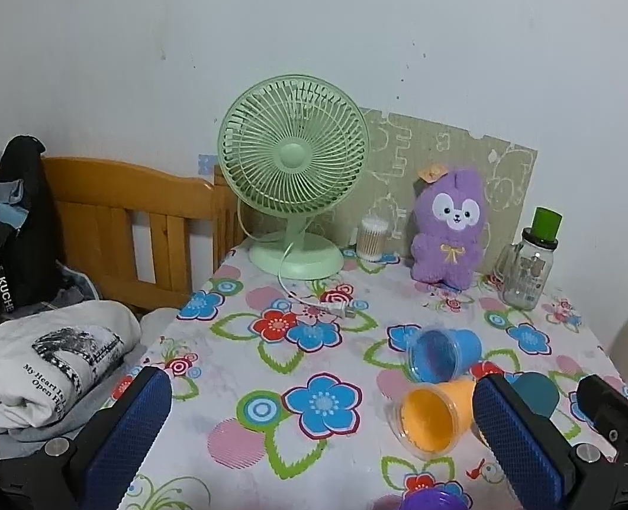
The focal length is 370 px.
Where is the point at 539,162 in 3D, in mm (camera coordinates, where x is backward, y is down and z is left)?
(-623, -191, -458)

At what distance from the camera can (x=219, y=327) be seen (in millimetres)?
465

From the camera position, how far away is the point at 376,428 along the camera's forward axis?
0.341m

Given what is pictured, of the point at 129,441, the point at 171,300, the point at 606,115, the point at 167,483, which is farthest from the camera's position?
the point at 171,300

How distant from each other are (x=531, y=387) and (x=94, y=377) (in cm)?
60.6

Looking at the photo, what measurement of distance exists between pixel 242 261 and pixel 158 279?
0.323 m

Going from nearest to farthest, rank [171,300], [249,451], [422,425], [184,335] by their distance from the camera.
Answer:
1. [249,451]
2. [422,425]
3. [184,335]
4. [171,300]

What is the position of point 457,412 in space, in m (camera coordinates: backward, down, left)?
(-0.287, 0.141, -0.128)

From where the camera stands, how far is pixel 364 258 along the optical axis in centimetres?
71.6

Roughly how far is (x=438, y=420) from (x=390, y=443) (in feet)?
0.174

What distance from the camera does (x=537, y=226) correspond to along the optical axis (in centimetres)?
55.1

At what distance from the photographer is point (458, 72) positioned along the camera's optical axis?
58.5 cm

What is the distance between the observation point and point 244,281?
0.581 m

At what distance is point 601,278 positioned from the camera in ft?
2.233

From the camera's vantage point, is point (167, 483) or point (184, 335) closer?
point (167, 483)

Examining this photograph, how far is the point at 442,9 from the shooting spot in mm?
536

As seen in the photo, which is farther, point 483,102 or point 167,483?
point 483,102

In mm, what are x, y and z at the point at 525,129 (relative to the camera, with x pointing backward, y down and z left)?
(-602, -251, -417)

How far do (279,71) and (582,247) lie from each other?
75.6 centimetres

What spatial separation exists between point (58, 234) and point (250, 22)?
72.5 centimetres

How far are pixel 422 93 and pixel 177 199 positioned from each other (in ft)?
1.764

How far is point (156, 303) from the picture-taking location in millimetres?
857
